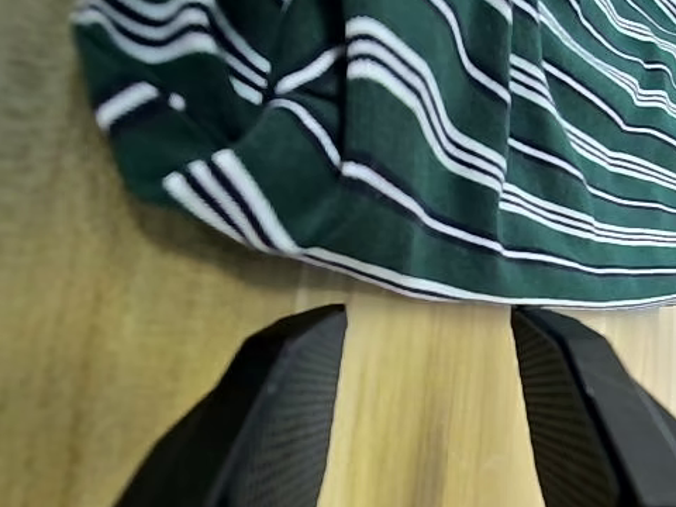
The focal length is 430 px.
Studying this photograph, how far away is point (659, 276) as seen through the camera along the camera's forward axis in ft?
0.73

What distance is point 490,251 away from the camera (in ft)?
0.46

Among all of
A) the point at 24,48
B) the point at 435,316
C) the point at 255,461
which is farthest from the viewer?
the point at 435,316

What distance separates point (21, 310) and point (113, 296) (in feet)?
0.05

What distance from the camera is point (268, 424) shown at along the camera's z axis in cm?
6.1

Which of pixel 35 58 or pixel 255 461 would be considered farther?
pixel 35 58

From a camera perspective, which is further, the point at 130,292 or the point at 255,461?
the point at 130,292

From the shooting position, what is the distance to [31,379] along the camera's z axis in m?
0.09

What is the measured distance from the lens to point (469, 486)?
149 millimetres

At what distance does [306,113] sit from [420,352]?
8.4 centimetres

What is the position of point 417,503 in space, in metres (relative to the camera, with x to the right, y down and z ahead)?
(0.027, 0.084, 0.137)

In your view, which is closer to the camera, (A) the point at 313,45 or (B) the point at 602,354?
(B) the point at 602,354

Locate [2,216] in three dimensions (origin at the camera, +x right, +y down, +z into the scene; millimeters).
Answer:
(-65, -7, 91)

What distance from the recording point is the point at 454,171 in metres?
0.13

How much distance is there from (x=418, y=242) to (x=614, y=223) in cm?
14.2

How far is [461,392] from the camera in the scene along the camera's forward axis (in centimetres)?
15.0

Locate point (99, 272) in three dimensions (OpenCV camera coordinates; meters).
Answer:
(-0.050, 0.004, 0.097)

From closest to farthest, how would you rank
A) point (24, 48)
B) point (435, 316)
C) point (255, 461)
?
point (255, 461) < point (24, 48) < point (435, 316)

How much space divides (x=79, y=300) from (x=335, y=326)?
5.4 centimetres

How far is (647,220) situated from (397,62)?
0.19 metres

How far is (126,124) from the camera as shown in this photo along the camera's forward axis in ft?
0.31

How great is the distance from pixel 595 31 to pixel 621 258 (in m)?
0.11

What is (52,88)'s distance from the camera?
0.10 metres
